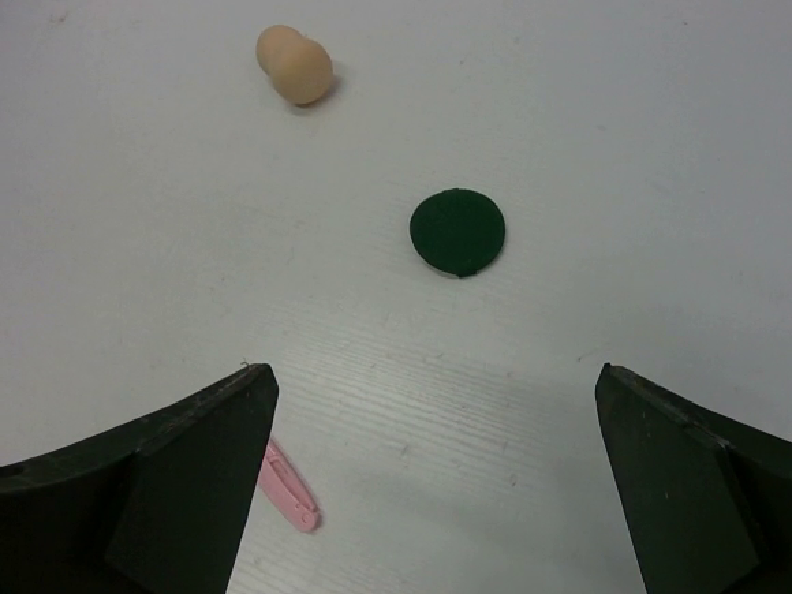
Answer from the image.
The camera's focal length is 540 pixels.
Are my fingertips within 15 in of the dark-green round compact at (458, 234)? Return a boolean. true
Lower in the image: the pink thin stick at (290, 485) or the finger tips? In the image, the pink thin stick at (290, 485) appears lower than the finger tips.
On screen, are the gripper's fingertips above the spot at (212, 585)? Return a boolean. True.
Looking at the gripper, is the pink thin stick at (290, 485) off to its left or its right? Looks like left.
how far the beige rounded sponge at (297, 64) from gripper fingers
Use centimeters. Around 24.3 cm to the beige rounded sponge at (297, 64).
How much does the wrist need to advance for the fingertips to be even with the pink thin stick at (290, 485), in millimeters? Around 21 mm to go.
